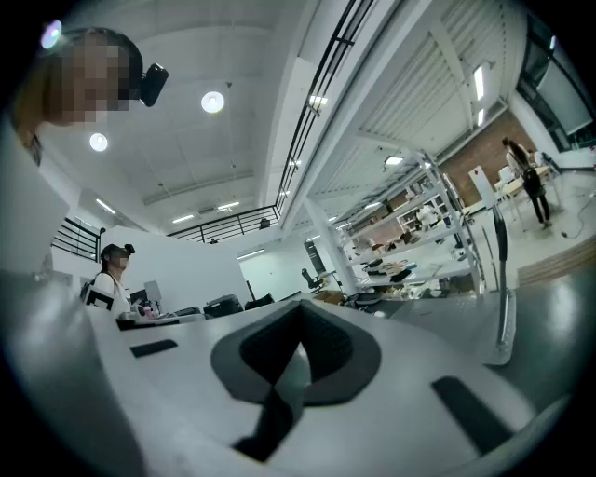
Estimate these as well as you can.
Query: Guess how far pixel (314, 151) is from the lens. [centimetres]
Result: 212.5 centimetres
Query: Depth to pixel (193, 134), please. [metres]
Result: 3.414 metres
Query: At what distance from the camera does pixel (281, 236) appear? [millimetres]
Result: 5440 millimetres
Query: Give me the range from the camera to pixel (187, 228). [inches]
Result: 168.5 inches
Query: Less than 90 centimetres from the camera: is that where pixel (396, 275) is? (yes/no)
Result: No
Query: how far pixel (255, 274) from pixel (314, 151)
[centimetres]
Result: 506.6 centimetres
